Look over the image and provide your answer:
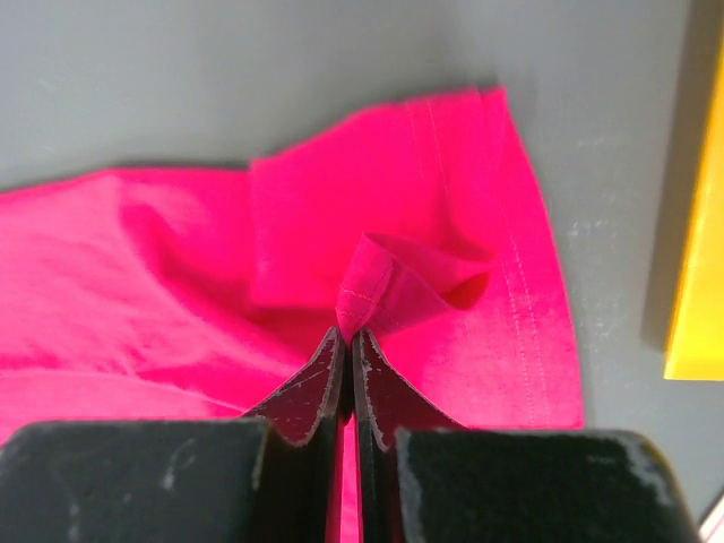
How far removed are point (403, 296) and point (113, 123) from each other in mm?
149

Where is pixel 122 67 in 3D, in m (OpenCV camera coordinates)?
(-0.099, -0.086, 0.181)

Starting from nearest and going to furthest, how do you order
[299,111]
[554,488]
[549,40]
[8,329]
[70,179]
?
[554,488]
[549,40]
[299,111]
[70,179]
[8,329]

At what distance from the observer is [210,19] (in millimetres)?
165

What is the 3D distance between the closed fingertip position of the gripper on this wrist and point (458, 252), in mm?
49

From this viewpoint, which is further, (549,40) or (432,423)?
(549,40)

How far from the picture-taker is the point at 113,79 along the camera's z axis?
18.3 centimetres

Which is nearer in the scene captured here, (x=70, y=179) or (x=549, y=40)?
(x=549, y=40)

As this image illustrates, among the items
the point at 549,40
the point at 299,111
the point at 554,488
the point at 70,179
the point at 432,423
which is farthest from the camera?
the point at 70,179

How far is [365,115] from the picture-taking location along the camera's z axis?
158 mm

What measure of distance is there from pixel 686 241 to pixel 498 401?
0.091 metres

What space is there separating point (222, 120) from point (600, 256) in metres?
0.154

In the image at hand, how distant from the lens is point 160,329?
0.673 feet

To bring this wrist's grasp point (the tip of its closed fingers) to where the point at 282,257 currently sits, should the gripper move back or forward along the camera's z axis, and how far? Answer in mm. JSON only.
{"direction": "forward", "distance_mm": 23}

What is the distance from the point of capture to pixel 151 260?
18.8 cm

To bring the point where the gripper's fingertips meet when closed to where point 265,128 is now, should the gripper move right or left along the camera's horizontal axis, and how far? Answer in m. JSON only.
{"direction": "left", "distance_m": 0.034}

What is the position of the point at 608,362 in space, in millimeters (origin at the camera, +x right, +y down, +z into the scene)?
(96, 34, 172)

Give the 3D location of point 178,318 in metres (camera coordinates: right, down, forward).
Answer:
(-0.082, 0.019, 0.197)

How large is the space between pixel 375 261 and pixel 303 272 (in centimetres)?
4.4

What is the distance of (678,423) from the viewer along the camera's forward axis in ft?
0.567

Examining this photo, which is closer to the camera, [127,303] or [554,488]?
[554,488]

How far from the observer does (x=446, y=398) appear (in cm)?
18.9

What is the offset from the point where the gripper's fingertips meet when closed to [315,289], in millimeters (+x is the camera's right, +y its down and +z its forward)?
(-15, -15, 24)

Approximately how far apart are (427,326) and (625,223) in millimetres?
78

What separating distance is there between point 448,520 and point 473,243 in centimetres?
13.6

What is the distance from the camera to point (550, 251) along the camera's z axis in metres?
0.159

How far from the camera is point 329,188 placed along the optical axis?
0.164 meters
